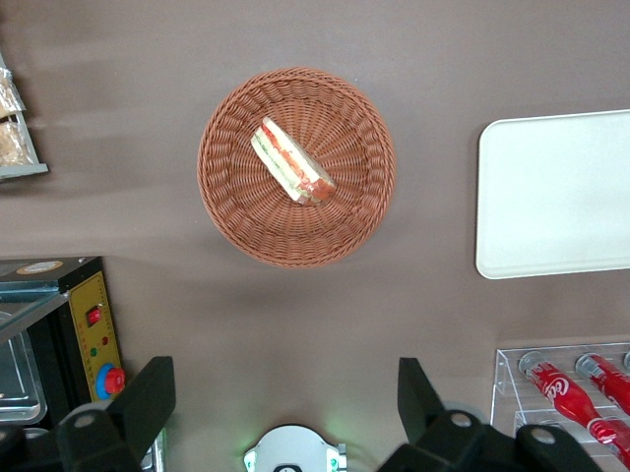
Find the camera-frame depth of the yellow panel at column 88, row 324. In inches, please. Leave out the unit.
23.6
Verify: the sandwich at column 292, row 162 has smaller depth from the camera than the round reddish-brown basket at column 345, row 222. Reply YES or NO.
YES
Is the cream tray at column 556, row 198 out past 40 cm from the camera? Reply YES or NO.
YES
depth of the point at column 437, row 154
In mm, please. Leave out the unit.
613
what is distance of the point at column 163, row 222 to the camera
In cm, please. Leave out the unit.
63.8
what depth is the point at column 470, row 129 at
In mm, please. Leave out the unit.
603
